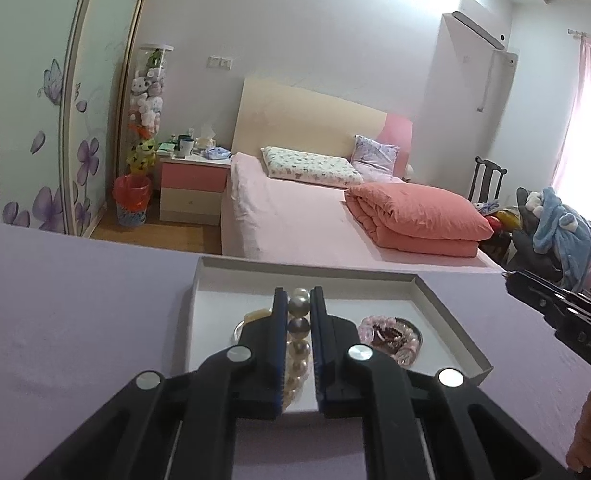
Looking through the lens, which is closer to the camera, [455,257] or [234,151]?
[455,257]

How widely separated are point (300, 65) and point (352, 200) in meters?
1.149

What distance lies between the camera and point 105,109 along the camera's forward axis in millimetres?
1453

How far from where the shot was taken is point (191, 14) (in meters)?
1.542

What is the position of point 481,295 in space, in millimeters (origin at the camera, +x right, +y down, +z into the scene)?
(367, 114, 494)

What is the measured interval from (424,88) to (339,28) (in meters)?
0.955

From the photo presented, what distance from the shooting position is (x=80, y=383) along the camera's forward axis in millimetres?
188

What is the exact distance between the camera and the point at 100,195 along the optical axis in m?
1.670

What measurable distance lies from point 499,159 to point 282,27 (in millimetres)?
2522

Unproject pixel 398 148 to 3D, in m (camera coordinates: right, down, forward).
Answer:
(0.888, -0.784, 2.360)

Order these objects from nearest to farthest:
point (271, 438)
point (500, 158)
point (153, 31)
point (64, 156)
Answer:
point (271, 438)
point (64, 156)
point (153, 31)
point (500, 158)

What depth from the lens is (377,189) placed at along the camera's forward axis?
1.429m

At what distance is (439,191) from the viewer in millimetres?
1494

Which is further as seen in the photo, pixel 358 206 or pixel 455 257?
pixel 358 206

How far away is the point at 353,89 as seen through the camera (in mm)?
2106

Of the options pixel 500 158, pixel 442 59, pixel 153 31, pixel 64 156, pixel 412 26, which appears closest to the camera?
pixel 64 156

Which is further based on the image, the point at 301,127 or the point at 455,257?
the point at 301,127

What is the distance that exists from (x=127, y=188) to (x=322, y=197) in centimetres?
121.0

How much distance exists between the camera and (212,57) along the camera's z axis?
69.05 inches

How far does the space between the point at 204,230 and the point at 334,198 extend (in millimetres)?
892

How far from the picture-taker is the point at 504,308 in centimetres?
46.4

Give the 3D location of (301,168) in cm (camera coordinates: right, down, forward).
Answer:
(3.8, -45.0, 182.9)

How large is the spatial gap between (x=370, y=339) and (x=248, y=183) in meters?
1.415
